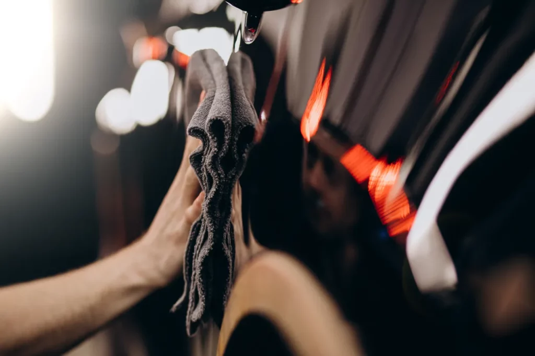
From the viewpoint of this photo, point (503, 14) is eight inches away.
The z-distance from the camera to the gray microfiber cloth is thirteen inches.
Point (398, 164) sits nine inches from the camera.
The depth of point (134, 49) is seventeen inches.
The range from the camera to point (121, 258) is seventeen inches.
